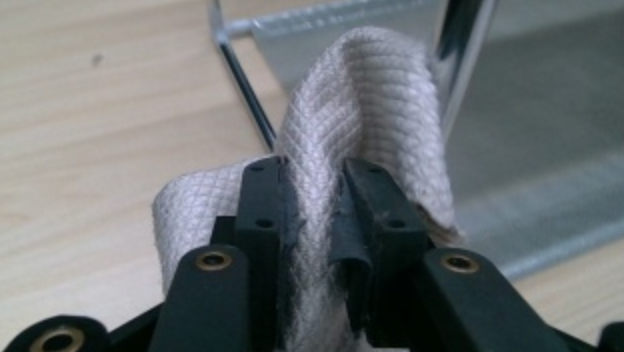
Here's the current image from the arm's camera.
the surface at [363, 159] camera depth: 12 cm
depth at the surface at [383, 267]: 8 cm
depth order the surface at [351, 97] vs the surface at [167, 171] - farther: the surface at [167, 171]
